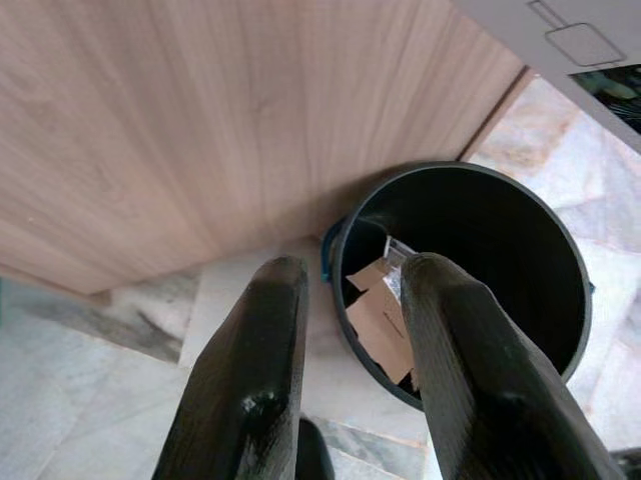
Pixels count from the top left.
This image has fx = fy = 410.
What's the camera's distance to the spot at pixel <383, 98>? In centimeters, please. Around 38.3 cm.
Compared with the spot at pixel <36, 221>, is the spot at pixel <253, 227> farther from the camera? Yes
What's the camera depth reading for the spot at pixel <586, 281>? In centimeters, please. It's about 46.0 cm away.
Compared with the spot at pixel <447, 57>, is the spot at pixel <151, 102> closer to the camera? Yes
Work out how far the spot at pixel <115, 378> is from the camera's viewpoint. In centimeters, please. Close to 65.2 cm.
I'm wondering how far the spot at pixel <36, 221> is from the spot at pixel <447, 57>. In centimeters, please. Best guess: 41.2 cm.
